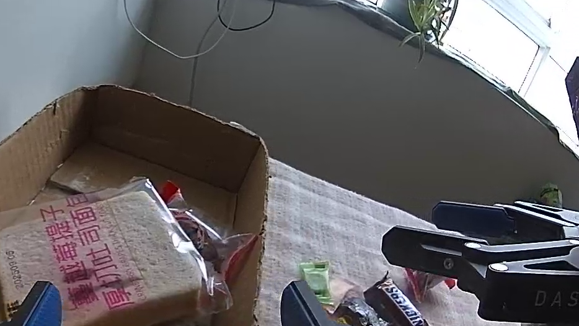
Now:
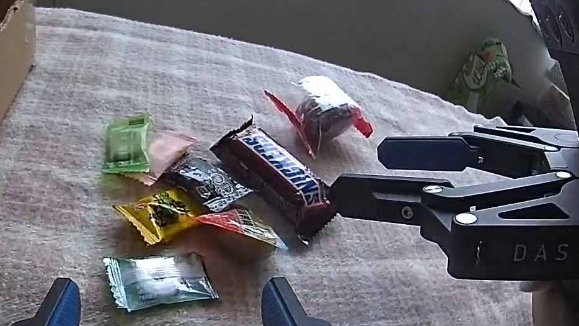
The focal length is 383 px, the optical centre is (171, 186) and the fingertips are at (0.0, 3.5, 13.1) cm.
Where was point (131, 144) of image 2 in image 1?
[321, 284]
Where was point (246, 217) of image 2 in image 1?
out of view
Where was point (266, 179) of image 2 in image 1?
[395, 316]
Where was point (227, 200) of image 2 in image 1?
out of view
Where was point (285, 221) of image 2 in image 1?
out of view
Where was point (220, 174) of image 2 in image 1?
[371, 311]
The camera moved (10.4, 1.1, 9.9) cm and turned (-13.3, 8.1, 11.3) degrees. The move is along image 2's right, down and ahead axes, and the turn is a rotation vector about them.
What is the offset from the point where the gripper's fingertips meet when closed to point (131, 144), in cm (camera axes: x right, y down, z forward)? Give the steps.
Same point in image 1: (321, 284)
Lens distortion: too large to triangulate
Estimated depth ~ 20.4 cm
Right of the camera = (x - centre x) * depth / focal length = (131 - 171) * 20.4 / 383 = -2.1 cm
Down from the camera = (y - centre y) * depth / focal length = (144 - 186) * 20.4 / 383 = -2.2 cm
Offset = (right, down, depth) - fingertips = (-2.1, -2.2, 20.4) - (0.0, 3.5, 13.1) = (-2.1, -5.7, 7.3) cm
If I closed now, would that point be between the fingertips? no
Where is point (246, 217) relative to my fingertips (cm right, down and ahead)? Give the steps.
Same point in image 1: out of view, so can't triangulate
Estimated depth ~ 17.1 cm
Right of the camera = (x - centre x) * depth / focal length = (246 - 171) * 17.1 / 383 = 3.3 cm
Down from the camera = (y - centre y) * depth / focal length = (217 - 186) * 17.1 / 383 = 1.4 cm
Offset = (right, down, depth) - fingertips = (3.3, 1.4, 17.1) - (0.0, 3.5, 13.1) = (3.3, -2.1, 4.0) cm
If I closed now, would that point be between the fingertips? no
